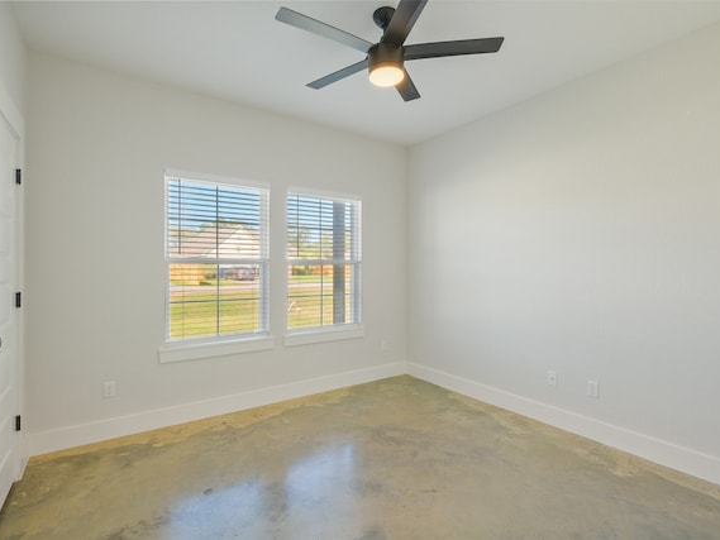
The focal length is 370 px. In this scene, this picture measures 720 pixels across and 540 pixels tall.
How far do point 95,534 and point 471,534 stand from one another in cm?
185

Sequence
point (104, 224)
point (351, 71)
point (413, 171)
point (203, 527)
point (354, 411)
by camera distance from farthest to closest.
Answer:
point (413, 171) → point (354, 411) → point (104, 224) → point (351, 71) → point (203, 527)

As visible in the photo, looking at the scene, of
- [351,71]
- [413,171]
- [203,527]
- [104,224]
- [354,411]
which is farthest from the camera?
[413,171]

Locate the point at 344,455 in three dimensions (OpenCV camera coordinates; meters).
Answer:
(-0.11, 1.30, 2.60)

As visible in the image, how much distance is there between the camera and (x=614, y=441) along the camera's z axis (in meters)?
2.77

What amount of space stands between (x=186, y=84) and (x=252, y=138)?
678mm

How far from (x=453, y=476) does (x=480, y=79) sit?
9.53 feet

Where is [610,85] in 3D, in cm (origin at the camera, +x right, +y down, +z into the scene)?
(186, -137, 281)

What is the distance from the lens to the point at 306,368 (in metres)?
3.84

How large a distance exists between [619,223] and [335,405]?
2793 millimetres

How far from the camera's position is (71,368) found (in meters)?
2.68

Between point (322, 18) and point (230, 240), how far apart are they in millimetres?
1958

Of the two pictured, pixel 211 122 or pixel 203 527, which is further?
pixel 211 122

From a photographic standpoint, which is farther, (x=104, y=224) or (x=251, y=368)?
(x=251, y=368)

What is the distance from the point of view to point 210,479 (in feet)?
7.50

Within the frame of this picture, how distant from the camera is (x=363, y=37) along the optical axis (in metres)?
2.46

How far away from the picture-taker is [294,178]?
374 cm

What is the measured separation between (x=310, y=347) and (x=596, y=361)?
8.30ft

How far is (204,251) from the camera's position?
10.7 feet

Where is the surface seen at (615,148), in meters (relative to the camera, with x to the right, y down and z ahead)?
(1.89, -0.90, 2.80)

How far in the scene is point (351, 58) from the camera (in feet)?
8.84

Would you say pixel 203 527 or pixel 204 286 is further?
pixel 204 286

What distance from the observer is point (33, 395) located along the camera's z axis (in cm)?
256
